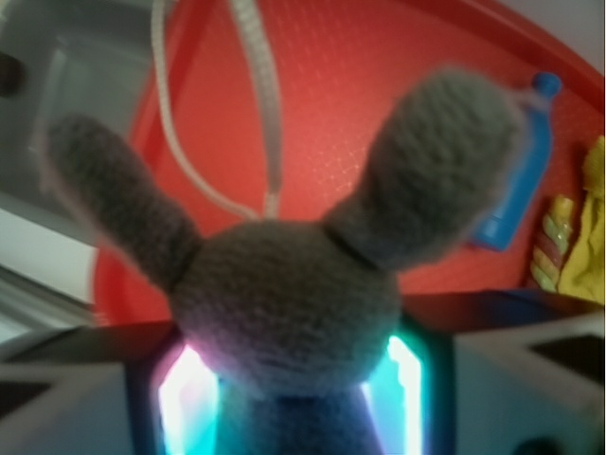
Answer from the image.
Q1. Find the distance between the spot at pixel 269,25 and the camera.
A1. About 18 centimeters

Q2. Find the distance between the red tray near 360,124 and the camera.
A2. About 19 centimeters

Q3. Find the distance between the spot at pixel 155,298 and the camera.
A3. About 21 centimeters

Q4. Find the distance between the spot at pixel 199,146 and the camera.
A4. About 20 centimeters

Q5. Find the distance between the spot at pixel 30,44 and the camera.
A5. About 20 centimeters

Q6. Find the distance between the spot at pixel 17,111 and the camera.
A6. About 20 centimeters

